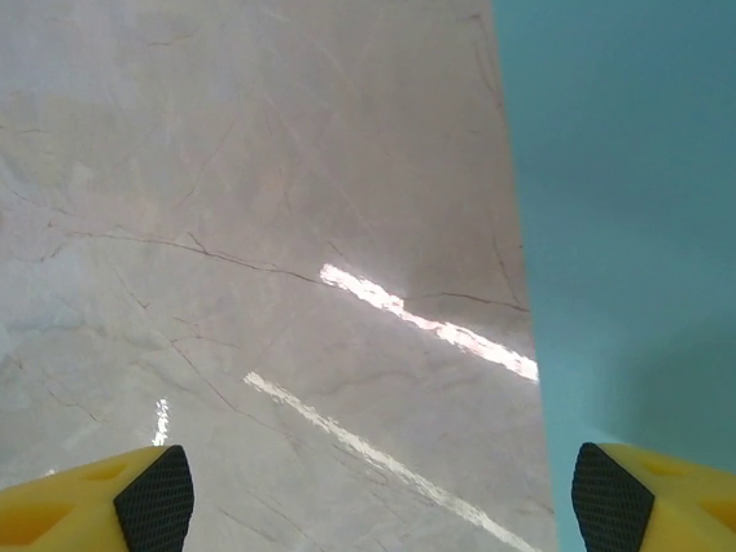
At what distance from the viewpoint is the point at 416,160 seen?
0.101m

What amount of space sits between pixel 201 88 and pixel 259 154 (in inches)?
0.88

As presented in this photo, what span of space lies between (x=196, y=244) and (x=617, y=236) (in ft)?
0.350

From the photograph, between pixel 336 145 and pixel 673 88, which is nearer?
pixel 673 88

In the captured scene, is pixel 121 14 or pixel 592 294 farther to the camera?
pixel 121 14

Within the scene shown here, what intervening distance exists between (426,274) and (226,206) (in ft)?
0.189

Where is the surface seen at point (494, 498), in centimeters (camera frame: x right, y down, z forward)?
(3.0, 5.2, 11.9)

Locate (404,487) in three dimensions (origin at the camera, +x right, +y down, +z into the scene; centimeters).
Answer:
(1.0, 5.5, 13.2)

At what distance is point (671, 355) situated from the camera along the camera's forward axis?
89 mm

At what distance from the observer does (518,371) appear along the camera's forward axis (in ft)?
0.344

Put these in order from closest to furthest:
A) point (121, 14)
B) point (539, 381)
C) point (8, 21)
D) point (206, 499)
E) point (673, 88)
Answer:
point (673, 88) → point (539, 381) → point (121, 14) → point (8, 21) → point (206, 499)

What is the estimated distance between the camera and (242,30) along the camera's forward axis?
0.368 ft

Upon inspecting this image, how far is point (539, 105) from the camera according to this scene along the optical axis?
3.42 inches

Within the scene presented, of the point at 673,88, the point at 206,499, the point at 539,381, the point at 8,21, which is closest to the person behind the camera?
the point at 673,88

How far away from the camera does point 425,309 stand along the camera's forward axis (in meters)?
0.112

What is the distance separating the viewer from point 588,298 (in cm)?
9.3

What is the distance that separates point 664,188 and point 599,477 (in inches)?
1.90

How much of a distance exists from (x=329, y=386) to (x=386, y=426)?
1.8cm

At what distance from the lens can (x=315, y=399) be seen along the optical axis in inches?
5.46

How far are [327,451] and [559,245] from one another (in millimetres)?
88

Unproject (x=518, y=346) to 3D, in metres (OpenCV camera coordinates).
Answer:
(0.031, 0.014, 0.103)

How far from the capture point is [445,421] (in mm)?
119

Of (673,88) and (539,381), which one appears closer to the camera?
(673,88)
